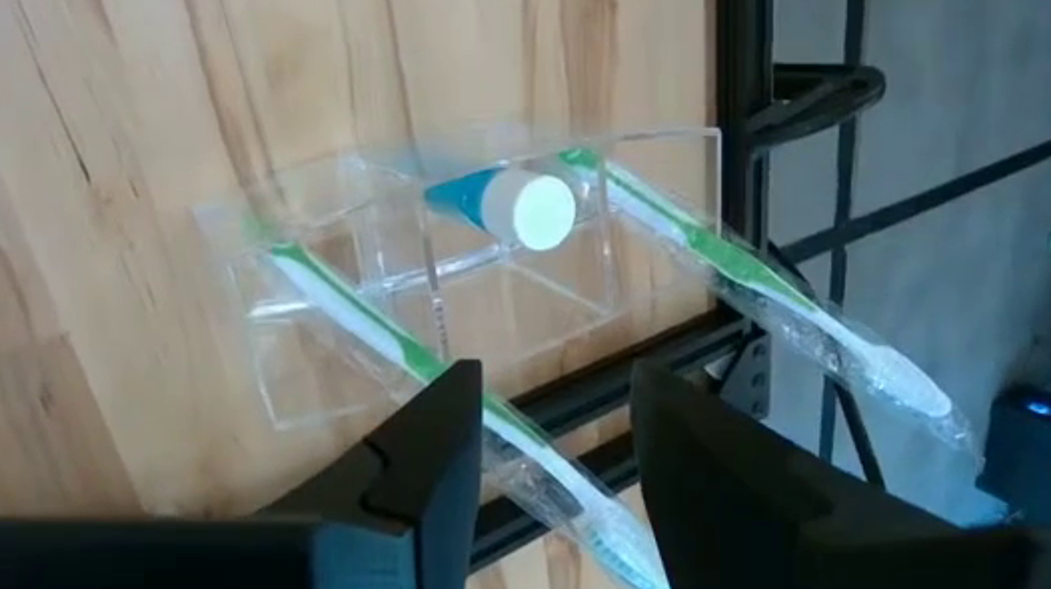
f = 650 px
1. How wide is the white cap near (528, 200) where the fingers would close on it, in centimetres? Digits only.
2
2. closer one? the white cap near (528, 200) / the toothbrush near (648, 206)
white cap
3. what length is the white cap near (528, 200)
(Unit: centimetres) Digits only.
3
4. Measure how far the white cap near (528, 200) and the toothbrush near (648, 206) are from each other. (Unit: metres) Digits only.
0.08
